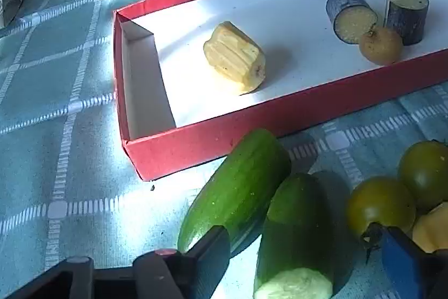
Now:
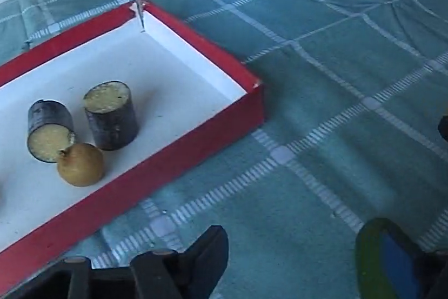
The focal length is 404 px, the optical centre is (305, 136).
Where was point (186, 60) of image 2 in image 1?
out of view
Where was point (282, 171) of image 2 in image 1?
out of view
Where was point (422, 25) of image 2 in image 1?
out of view
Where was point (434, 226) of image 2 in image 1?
out of view
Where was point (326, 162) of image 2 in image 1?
out of view
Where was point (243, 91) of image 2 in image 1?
out of view
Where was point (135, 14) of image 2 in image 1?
out of view
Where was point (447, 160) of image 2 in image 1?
out of view
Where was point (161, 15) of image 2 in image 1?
out of view
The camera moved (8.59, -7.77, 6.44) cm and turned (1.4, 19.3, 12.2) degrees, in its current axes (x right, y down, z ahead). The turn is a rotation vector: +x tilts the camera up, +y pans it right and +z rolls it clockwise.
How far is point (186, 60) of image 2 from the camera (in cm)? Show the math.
Match in image 1: out of view, so can't triangulate
Depth by eye ~ 32.4 cm
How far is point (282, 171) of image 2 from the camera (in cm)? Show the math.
Match in image 1: out of view, so can't triangulate
Depth by eye ~ 25.4 cm
